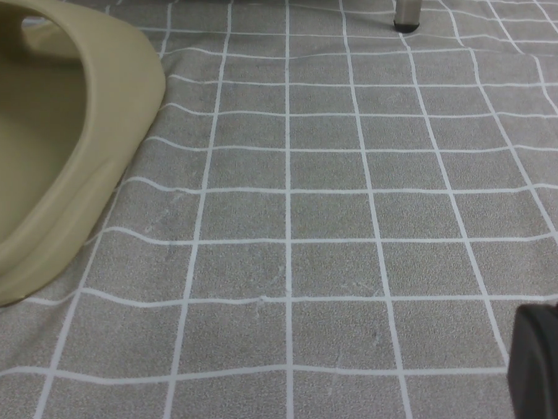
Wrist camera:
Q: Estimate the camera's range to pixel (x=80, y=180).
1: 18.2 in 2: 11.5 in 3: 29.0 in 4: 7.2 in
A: 2
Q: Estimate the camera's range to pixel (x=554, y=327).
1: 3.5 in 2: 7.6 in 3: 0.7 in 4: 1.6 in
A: 1
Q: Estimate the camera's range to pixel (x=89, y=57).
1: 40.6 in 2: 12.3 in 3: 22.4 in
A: 2
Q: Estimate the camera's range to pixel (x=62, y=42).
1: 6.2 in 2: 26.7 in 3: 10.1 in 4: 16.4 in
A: 4
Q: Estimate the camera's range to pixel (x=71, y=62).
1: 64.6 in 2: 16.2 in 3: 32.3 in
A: 2
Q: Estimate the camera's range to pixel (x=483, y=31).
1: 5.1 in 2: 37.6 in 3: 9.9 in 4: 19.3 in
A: 4
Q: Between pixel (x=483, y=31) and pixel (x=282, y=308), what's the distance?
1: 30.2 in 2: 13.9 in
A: 2
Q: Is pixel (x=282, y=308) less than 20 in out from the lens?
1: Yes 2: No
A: 1
